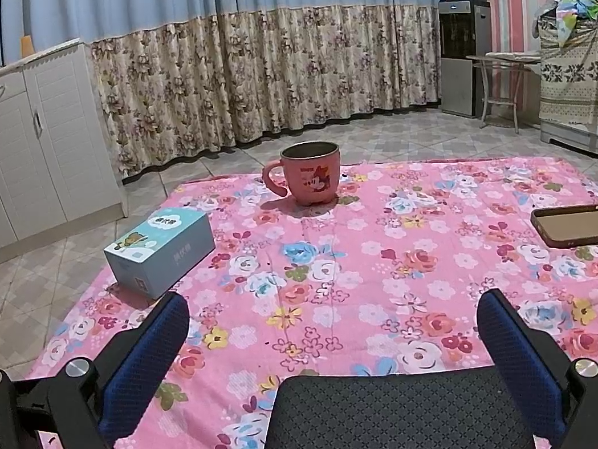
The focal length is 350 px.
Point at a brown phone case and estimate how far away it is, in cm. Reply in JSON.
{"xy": [585, 224], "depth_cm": 35.3}
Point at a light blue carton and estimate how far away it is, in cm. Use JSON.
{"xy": [159, 252], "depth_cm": 31.4}
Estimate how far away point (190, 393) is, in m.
0.209
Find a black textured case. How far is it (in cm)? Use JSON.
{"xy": [399, 427], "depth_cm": 16.3}
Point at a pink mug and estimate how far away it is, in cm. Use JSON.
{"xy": [310, 174], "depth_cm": 44.6}
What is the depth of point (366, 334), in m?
0.257
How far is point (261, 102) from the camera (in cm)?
243.6
